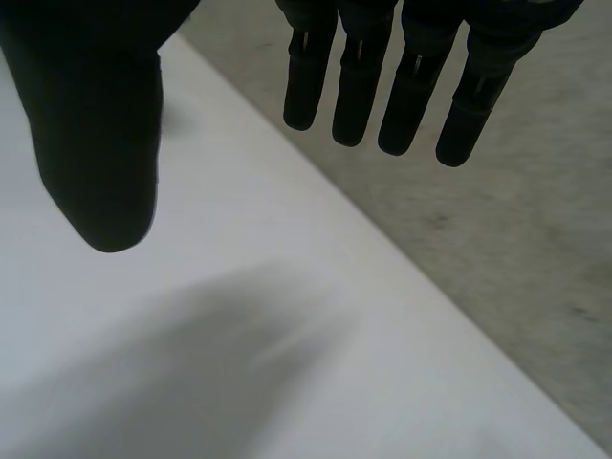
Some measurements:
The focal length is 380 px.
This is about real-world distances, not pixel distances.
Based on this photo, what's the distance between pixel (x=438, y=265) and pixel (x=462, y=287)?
4.4 cm

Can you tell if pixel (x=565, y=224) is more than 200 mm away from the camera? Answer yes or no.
Yes

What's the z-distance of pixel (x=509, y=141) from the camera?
47.7 cm

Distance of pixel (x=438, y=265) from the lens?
54.5 cm

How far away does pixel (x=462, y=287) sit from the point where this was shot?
53.0 cm

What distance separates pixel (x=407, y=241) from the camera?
56.3 cm

